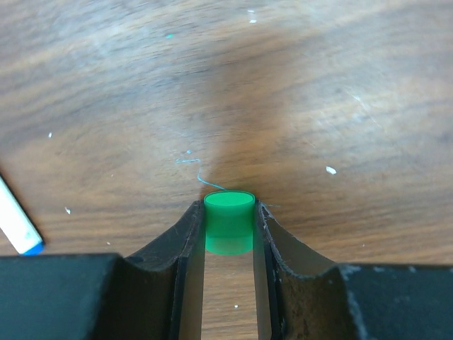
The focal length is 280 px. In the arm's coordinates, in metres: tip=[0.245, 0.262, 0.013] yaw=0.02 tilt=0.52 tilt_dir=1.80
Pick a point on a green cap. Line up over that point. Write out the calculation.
Green cap: at (230, 215)
Where the gripper would land: (229, 207)
Gap right in the image ≈ 0.002 m
Gap up in the image ≈ 0.004 m
Image right, in the arm's axes = (cos(yaw), sin(yaw)) = (cos(0.02), sin(0.02)) = (1.000, 0.020)
Image up, in the arm's axes = (-sin(yaw), cos(yaw)) = (-0.020, 1.000)
Move = gap right × image right + gap up × image up = 0.002 × (1.000, 0.020) + 0.004 × (-0.020, 1.000) = (0.002, 0.004) m
Target = tip + move = (0.245, 0.262) + (0.002, 0.004) = (0.247, 0.266) m
Length of the move = √(0.002² + 0.004²) = 0.004 m
Already lined up (within 0.02 m)? 0.004 < 0.02, so yes
